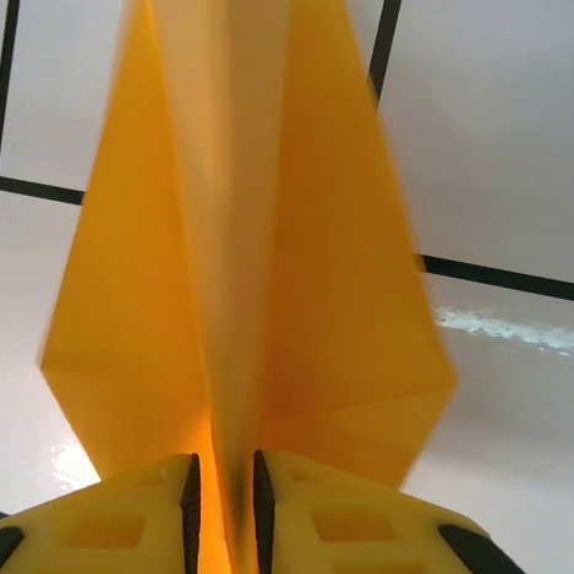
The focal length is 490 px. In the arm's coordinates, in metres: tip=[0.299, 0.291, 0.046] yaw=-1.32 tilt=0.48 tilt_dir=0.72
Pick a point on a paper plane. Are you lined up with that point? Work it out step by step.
Paper plane: at (241, 245)
Going straight down, the gripper lands at: (251, 433)
Error right in the picture ≈ -0.001 m
Error up in the picture ≈ 0.047 m
Picture right, in the arm's axes = (cos(yaw), sin(yaw)) = (cos(-1.32), sin(-1.32)) = (0.248, -0.969)
Picture up, in the arm's axes = (-sin(yaw), cos(yaw)) = (0.969, 0.248)
Move = error right × picture right + error up × picture up = -0.001 × (0.248, -0.969) + 0.047 × (0.969, 0.248) = (0.045, 0.013) m
Goal = tip + move = (0.299, 0.291) + (0.045, 0.013) = (0.344, 0.304) m
Distance to move = √(0.045² + 0.013²) = 0.047 m
Lined up (within 0.02 m)? 0.047 ≥ 0.02, so no
